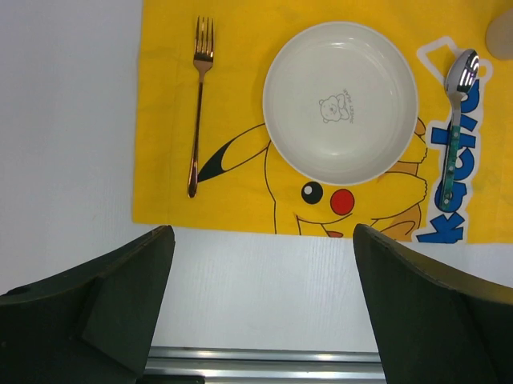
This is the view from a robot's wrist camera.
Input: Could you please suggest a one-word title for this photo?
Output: Tableware
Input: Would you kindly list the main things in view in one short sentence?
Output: A fork, a white plate and a spoon are on a yellow cartoon mat, with dark gripper fingers at the bottom edge.
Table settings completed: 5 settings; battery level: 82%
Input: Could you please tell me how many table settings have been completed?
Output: 5 settings have been completed.
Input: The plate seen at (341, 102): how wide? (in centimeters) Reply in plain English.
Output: Probably around 21 centimeters.
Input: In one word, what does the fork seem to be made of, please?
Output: Metal
